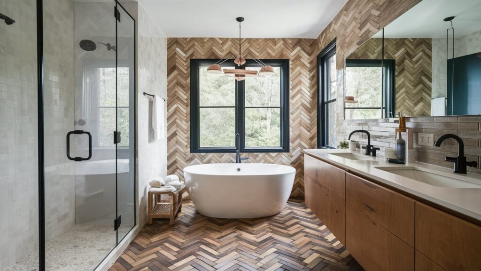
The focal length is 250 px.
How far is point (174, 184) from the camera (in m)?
3.13
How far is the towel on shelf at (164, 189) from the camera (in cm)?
294.1
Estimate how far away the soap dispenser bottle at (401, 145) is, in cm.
177.0
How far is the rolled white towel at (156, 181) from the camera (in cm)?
301.0
